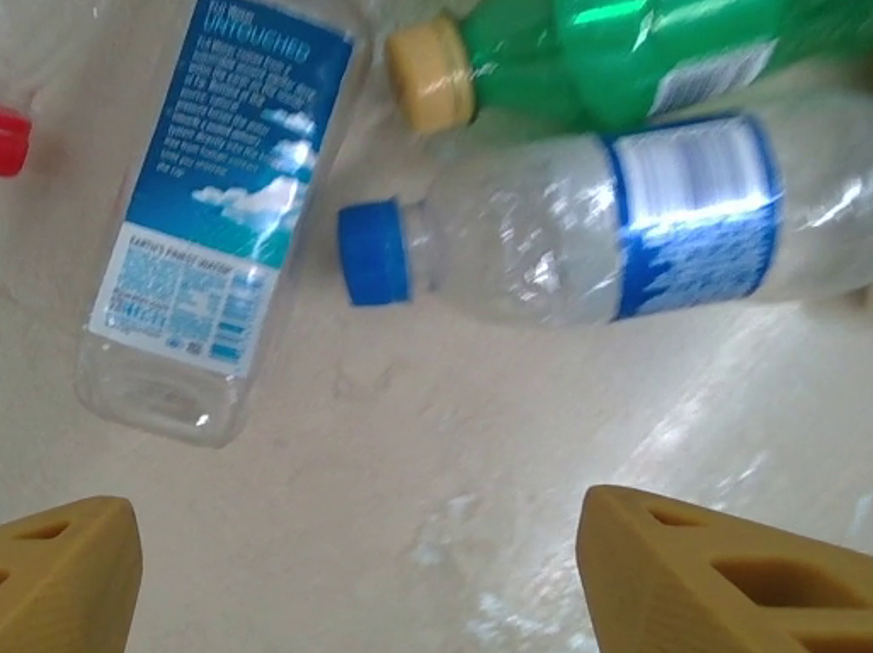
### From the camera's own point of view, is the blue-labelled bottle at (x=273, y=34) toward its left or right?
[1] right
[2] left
[2]

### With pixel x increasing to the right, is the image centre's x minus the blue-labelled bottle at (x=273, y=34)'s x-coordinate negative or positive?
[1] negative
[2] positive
[2]

